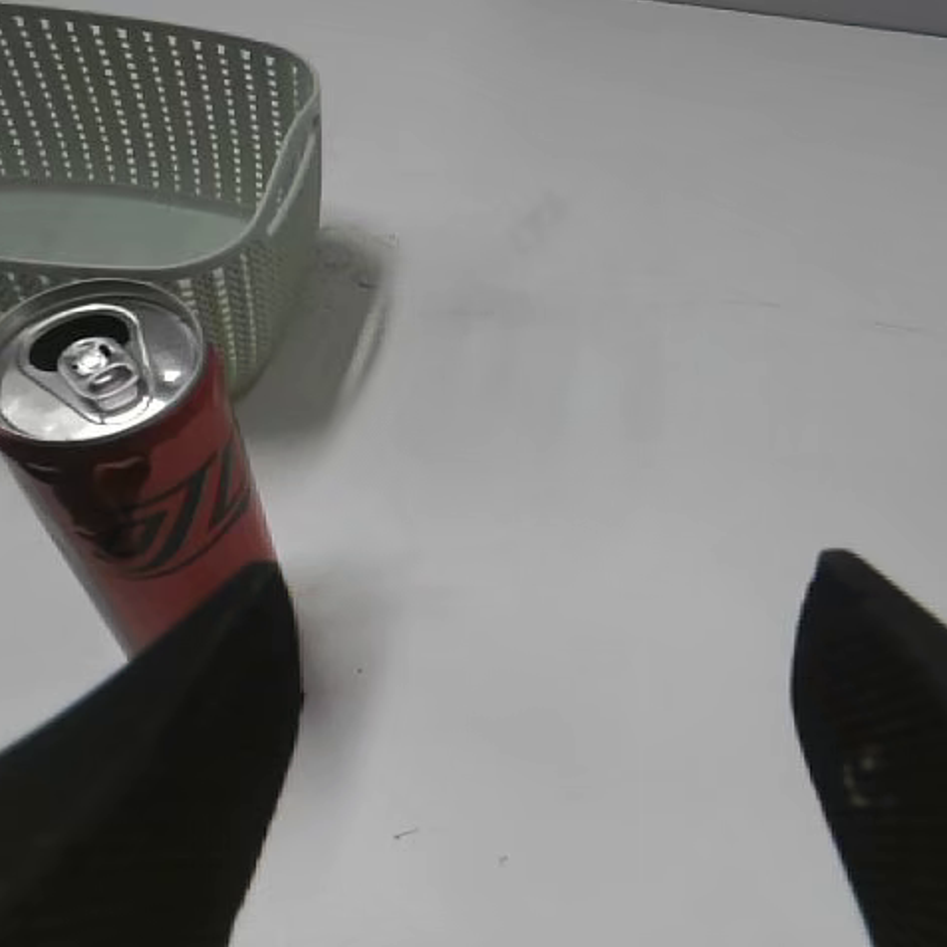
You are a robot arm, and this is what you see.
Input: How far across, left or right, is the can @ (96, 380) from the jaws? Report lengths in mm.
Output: Probably 96 mm to the left.
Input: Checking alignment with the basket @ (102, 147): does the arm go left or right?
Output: It's left for the basket @ (102, 147).
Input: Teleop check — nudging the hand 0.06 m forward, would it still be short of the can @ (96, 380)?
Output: Yes.
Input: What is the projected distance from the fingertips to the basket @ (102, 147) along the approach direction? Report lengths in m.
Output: 0.382 m in the pointing direction.
